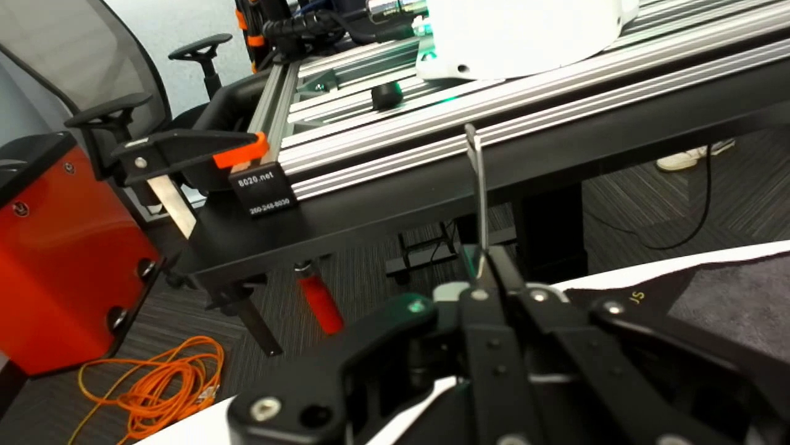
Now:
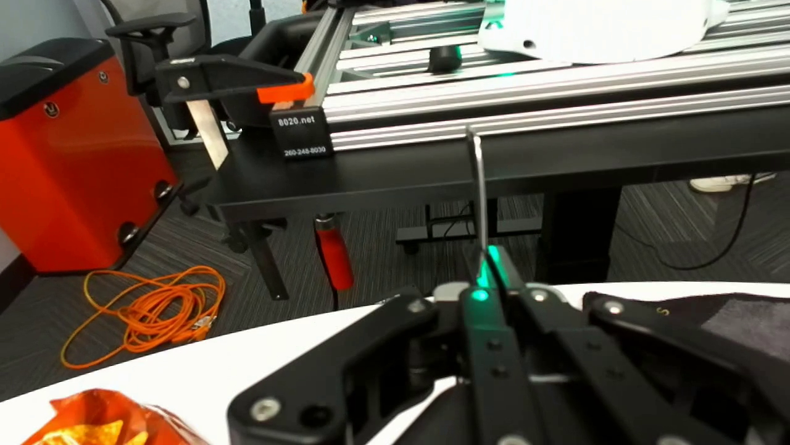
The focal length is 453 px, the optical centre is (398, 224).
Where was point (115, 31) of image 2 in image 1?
[73, 122]
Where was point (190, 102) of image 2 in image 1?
[151, 180]
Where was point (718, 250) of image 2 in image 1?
[696, 223]
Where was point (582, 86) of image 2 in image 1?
[519, 98]
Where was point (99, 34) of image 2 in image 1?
[59, 128]
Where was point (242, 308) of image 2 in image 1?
[245, 372]
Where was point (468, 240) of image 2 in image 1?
[455, 260]
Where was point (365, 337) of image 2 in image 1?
on the gripper
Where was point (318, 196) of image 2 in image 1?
[288, 247]
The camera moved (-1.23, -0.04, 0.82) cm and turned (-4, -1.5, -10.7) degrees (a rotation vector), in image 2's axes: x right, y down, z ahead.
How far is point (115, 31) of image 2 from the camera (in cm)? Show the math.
Same point in image 1: (73, 122)
Lens distortion: small
Corrected for the turn = (73, 122) rotated by (4, 1.5, 10.7) degrees = (111, 32)
Shift in x = 111 − 115 = -4 px, too small to triangulate
Depth by eye ≈ 124.2 cm
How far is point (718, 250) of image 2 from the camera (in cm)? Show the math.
Same point in image 1: (696, 223)
Lens distortion: small
Corrected for the turn = (696, 223) rotated by (4, 1.5, 10.7) degrees = (711, 249)
Shift in x = 711 − 718 = -7 px, too small to triangulate
Depth by eye ≈ 134.1 cm
